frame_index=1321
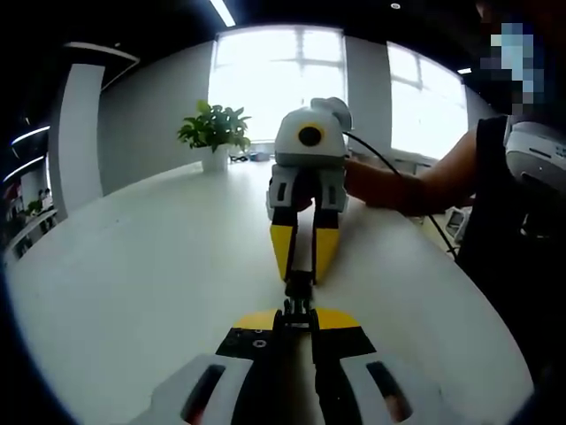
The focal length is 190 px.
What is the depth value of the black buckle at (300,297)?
14 centimeters.
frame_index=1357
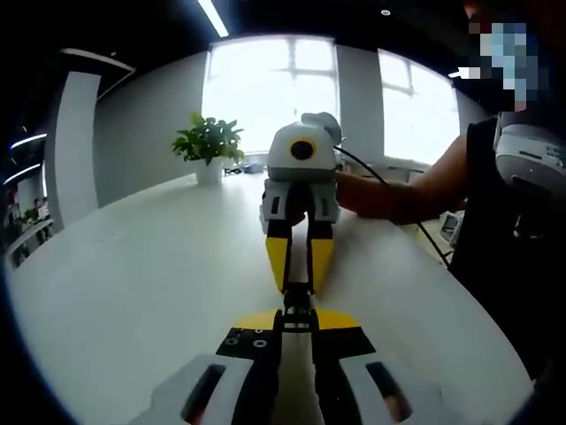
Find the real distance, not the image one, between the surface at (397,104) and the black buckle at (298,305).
292 centimeters.
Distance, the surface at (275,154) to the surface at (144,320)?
21 centimeters.
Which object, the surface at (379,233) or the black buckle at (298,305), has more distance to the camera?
The surface at (379,233).
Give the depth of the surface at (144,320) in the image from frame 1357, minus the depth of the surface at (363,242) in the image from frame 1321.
-11 centimeters.
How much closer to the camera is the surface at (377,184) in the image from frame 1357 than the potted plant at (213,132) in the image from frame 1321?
39 centimeters.
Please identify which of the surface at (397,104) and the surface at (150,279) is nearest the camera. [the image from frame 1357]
The surface at (150,279).
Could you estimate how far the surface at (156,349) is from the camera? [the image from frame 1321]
9 centimeters.
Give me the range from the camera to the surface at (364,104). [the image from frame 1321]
188 centimeters.
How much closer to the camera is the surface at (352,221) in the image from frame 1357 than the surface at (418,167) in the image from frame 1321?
179 centimeters.
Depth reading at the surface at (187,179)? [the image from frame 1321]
68 centimeters.
